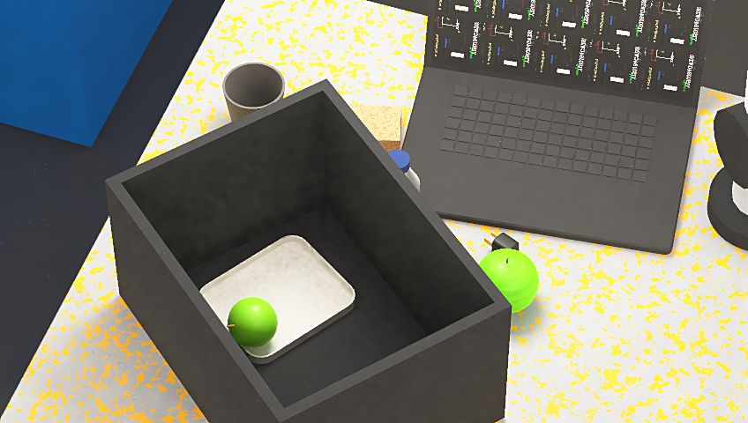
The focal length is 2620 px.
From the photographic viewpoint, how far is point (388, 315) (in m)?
3.186

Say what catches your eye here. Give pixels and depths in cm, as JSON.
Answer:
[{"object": "laptop", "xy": [560, 115], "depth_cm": 337.5}]

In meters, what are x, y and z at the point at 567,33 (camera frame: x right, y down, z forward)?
(0.248, -0.228, 3.361)

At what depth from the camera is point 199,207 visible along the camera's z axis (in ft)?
10.345

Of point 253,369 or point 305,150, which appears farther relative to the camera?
point 305,150

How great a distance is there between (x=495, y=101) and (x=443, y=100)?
67 millimetres

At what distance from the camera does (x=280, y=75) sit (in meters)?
3.319

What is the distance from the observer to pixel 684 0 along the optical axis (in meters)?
3.302

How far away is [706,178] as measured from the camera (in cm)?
332.5

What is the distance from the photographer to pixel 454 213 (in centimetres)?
327.4

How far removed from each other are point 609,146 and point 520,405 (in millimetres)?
411

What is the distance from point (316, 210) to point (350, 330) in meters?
0.193

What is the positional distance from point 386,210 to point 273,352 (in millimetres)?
222

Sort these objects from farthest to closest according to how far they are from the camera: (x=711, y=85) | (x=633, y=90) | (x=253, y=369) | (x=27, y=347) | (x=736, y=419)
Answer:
(x=711, y=85) > (x=27, y=347) > (x=633, y=90) > (x=736, y=419) > (x=253, y=369)

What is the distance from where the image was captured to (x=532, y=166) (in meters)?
3.323

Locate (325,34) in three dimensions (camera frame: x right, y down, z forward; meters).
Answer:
(-0.064, -0.235, 3.482)

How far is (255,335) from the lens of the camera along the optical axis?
311.1 cm

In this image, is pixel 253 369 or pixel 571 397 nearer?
pixel 253 369
